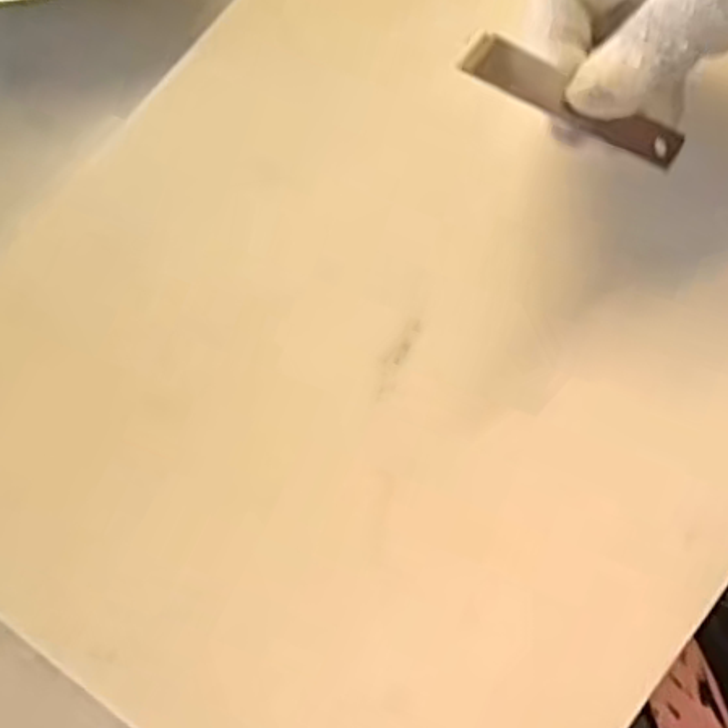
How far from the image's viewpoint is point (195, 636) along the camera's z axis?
385 millimetres

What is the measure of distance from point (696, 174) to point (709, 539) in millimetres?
145

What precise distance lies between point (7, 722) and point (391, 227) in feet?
0.786

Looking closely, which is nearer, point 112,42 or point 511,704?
point 511,704

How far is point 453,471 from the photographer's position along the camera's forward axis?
0.397 m

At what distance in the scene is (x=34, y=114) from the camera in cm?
42.1

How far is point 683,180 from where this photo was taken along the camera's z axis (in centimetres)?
38.2

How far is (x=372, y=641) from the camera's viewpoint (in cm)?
38.8

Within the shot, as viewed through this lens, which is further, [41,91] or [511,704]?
[41,91]

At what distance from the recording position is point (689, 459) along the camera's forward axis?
0.382 meters

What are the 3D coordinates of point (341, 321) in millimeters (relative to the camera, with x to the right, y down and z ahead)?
(-8, -17, 398)

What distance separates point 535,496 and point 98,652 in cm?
17.2

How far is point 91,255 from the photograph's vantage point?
0.399 meters

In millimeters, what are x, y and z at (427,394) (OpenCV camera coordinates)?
(26, 12, 398)

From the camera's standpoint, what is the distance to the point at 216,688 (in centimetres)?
38.3

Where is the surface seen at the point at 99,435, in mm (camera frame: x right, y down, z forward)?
(-98, 26, 392)

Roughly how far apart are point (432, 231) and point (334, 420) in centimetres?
8.5

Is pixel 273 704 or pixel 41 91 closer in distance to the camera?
pixel 273 704

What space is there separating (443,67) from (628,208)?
9.4cm

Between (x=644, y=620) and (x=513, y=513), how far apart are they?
64 mm

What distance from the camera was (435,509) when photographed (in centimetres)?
39.6
